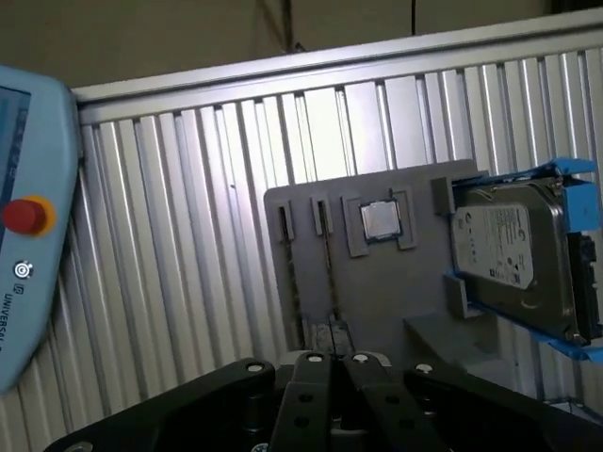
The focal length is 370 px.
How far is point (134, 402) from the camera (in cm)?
35.6
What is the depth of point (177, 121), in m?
0.361
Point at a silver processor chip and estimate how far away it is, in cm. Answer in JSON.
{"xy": [382, 219], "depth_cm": 34.4}
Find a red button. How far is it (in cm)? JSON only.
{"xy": [27, 215], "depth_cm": 31.0}
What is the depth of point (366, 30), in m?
0.936
